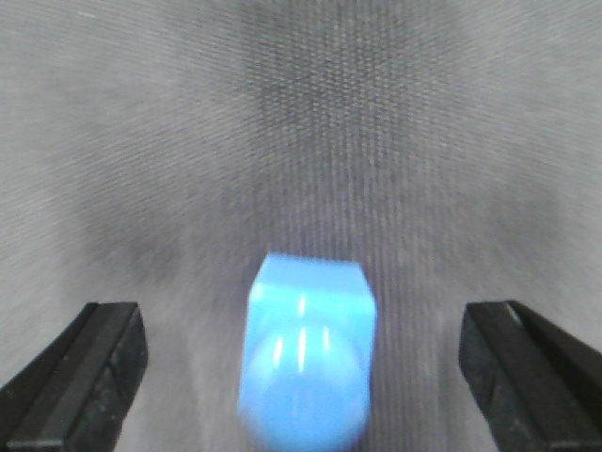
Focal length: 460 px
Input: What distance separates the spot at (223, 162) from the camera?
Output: That's 146 millimetres.
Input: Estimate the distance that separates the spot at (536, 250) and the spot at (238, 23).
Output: Roughly 108 millimetres.
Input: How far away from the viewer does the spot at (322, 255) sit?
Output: I'd say 141 millimetres.
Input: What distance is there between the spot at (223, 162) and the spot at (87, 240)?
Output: About 46 millimetres.
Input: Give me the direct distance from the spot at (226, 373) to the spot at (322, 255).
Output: Somewhere around 46 millimetres.
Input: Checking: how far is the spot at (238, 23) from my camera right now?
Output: Close to 135 millimetres.
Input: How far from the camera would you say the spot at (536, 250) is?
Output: 135 millimetres, roughly.
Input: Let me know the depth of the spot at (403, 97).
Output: Looks like 139 millimetres.
